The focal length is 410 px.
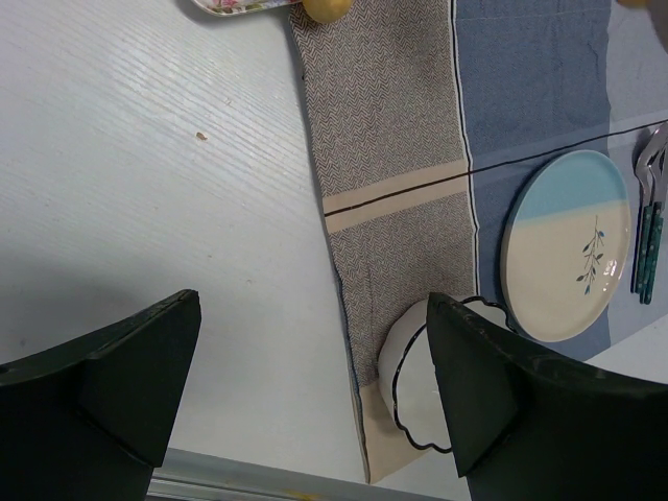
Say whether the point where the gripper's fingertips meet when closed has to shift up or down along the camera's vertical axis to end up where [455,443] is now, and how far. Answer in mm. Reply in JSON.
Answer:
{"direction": "down", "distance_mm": 37}

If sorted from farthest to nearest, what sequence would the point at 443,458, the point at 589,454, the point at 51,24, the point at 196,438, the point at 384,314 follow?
the point at 443,458 > the point at 384,314 > the point at 196,438 > the point at 51,24 > the point at 589,454

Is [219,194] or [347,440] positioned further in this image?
[347,440]

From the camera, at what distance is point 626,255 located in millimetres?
490

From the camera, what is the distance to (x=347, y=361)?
0.347 m

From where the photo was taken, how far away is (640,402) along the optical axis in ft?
0.160

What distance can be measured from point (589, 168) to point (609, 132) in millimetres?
54

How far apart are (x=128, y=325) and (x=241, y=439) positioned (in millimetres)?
248

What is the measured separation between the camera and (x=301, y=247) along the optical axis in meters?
0.310

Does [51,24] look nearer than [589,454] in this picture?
No

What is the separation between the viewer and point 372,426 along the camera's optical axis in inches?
14.42

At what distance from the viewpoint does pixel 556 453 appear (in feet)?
0.218

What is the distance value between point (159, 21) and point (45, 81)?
7.4cm

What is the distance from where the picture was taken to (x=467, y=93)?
0.351 m

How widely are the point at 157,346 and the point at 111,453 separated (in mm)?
30

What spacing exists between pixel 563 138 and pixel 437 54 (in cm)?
17.7

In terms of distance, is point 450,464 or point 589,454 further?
point 450,464

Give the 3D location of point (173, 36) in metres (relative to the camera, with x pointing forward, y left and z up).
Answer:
(0.249, 0.093, 0.134)

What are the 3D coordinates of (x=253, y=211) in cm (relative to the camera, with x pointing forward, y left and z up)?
(28.9, 5.1, 3.0)

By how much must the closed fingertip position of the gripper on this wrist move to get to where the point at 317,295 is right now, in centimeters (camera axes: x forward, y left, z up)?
(17.4, 0.1, -1.6)

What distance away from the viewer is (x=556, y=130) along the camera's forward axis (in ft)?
1.341

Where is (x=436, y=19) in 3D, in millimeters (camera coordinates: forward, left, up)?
(323, -88, 187)

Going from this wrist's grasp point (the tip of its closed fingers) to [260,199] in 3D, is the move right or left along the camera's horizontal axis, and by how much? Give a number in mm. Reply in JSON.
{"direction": "left", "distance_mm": 41}

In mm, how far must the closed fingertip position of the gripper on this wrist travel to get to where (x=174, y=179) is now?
160

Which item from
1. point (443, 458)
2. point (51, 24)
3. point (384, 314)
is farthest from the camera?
point (443, 458)

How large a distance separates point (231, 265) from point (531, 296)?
31.8 cm

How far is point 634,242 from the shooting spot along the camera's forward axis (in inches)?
19.99
